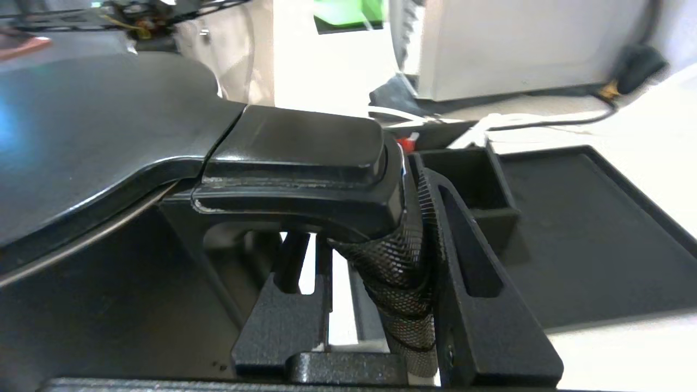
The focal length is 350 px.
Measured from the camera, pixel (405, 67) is 21.6 inches away.
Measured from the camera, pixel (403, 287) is 3.6 inches away.
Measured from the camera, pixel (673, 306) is 12.2 inches away.
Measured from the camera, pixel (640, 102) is 21.5 inches away.
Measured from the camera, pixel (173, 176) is 3.0 inches away.
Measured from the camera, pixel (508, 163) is 17.3 inches away.
